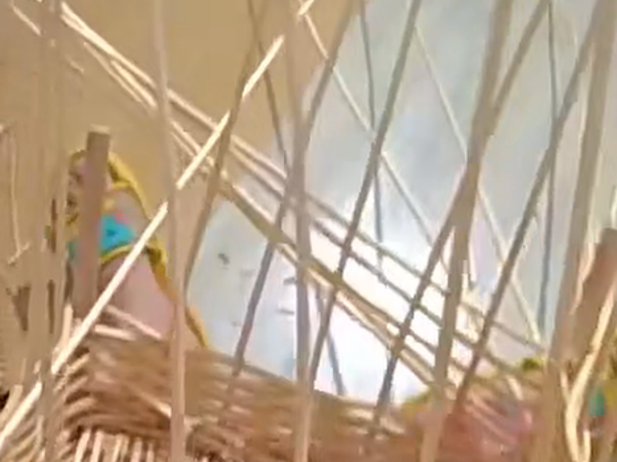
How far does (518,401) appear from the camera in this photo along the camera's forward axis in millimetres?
688

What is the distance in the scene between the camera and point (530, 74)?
125.0 cm

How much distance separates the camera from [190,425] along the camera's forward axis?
2.226 ft

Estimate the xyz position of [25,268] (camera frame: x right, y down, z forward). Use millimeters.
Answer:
(-286, 38, 1003)

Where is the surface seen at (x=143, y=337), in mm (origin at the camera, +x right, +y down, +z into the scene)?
(-111, 71, 672)

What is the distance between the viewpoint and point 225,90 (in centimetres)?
121.0

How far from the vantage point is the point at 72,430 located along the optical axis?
67.0cm

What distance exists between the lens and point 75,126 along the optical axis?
105.2 centimetres

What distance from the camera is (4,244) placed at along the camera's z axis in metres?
1.008

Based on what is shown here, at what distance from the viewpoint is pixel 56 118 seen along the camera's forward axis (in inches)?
41.52

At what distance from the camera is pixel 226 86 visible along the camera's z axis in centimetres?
121.1
